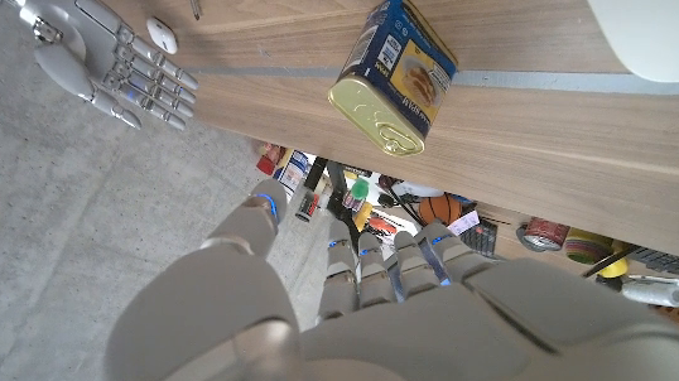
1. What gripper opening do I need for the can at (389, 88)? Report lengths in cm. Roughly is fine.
9 centimetres
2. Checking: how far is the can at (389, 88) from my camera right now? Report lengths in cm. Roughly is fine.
24 centimetres
